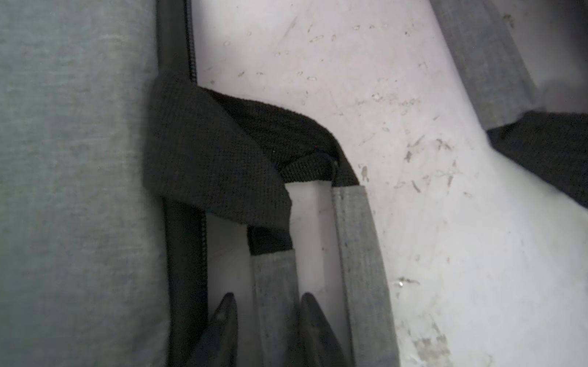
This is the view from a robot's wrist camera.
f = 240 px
(1) Which is closer to where the photo was taken from, the point at (4, 22) or the point at (557, 348)?
Solution: the point at (4, 22)
(2) Which is closer to where the photo was taken from, the point at (433, 339) or the point at (78, 97)?
Solution: the point at (78, 97)
(3) Which is closer to where the photo was taken from, the point at (313, 276) or the point at (112, 280)?
Solution: the point at (112, 280)
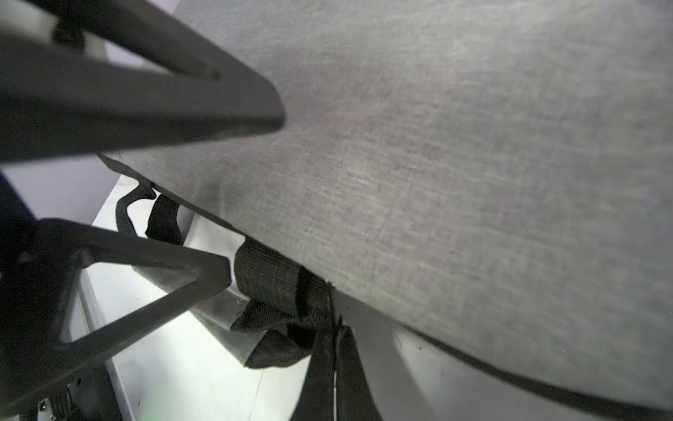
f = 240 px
(4) Which is closer to where the photo was taken from, the point at (420, 56) or the point at (245, 35)?
Solution: the point at (420, 56)
(5) Which is closer to where the photo was taken from, the point at (465, 155) or the point at (218, 388)?
Solution: the point at (465, 155)
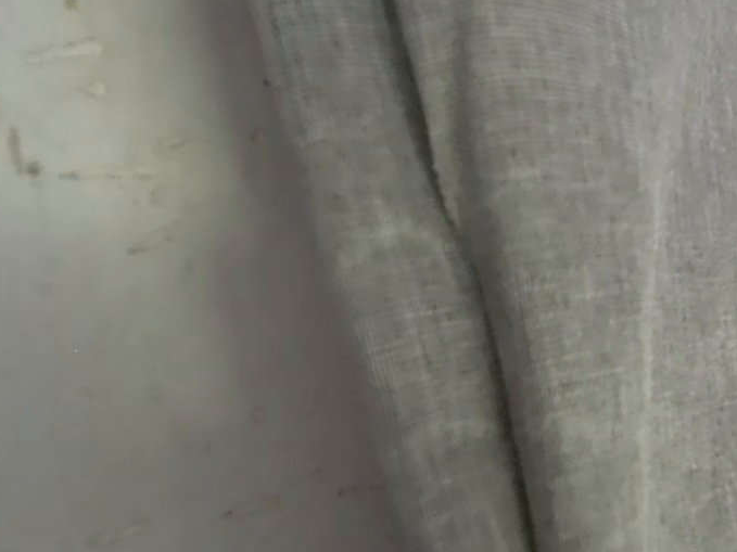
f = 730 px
(6) Which is closer to where the photo was taken from, the point at (411, 120) or the point at (680, 103)?
Solution: the point at (411, 120)
